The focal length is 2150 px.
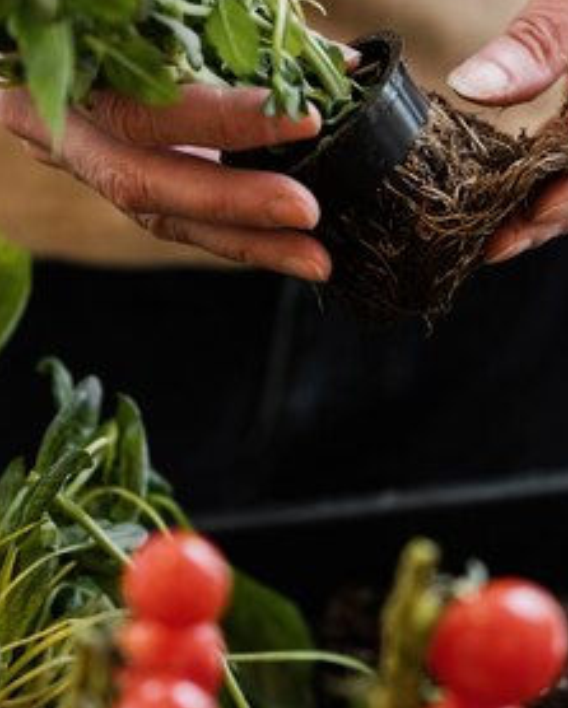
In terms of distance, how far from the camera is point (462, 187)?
871 mm

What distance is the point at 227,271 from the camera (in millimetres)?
1186

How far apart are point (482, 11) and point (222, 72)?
37 centimetres

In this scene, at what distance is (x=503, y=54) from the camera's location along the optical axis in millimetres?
858

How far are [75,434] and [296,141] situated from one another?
0.49ft

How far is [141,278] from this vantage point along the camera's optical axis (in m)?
1.19

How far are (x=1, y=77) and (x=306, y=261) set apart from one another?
13 cm

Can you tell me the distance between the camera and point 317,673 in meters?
1.03

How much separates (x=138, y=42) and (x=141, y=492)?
262 mm

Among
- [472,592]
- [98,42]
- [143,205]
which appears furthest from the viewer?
[143,205]

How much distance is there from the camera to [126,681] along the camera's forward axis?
55cm

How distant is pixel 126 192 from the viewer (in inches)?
32.5

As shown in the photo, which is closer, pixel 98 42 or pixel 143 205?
pixel 98 42

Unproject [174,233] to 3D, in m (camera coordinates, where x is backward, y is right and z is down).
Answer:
(-0.85, -0.04, -0.05)

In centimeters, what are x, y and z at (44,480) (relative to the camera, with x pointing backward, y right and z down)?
(-84, -9, 5)

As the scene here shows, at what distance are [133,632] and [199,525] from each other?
49 cm

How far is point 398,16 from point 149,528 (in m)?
0.33

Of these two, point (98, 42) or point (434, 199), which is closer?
point (98, 42)

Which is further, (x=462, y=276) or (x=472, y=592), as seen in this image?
(x=462, y=276)

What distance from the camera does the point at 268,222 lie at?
81 centimetres

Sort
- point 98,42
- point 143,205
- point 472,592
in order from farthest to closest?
point 143,205, point 98,42, point 472,592

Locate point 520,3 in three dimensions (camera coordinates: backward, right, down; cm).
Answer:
(-116, 13, -19)

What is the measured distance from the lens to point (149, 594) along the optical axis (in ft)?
1.78
